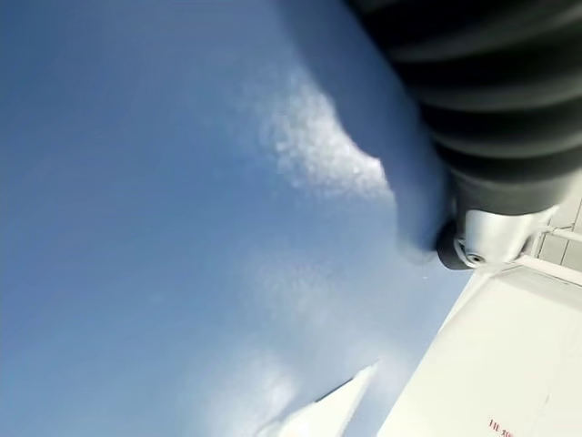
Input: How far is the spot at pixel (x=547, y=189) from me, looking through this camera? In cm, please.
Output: Approximately 8.3 centimetres
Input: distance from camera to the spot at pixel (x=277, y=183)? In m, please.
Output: Approximately 0.071 metres
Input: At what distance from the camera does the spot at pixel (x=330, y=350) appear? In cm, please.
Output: Approximately 11.2 centimetres
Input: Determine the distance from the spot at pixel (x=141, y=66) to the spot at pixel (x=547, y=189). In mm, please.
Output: Approximately 105 millimetres
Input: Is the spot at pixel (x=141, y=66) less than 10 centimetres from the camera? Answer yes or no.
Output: Yes
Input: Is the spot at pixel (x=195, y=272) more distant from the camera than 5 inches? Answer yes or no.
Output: No
